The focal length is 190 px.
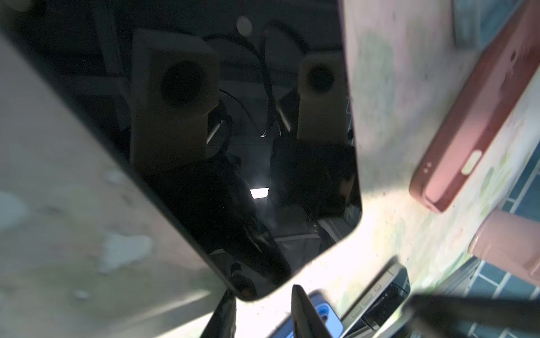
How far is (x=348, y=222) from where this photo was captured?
12.4 centimetres

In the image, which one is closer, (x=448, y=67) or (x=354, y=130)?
(x=354, y=130)

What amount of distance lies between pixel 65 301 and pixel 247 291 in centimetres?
6.9

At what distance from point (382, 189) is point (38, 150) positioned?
163 mm

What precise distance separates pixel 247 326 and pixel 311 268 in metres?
0.049

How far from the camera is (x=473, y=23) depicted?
0.103 m

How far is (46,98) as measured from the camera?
0.045 m

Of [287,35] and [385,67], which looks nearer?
[287,35]

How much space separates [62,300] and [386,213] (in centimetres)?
18.1

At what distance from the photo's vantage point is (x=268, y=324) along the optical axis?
0.118 meters

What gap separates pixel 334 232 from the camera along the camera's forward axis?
4.71 inches

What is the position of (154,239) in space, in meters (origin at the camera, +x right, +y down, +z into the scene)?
(-0.039, 0.018, 0.068)

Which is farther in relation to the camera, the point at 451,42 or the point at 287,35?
the point at 451,42

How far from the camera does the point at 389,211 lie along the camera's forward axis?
14.7 centimetres

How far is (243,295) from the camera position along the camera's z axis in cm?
9.7

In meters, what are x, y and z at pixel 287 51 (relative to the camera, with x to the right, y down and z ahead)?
(0.009, -0.044, 0.067)

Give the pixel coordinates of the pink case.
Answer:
[473,117]

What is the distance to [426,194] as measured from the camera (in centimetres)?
16.2
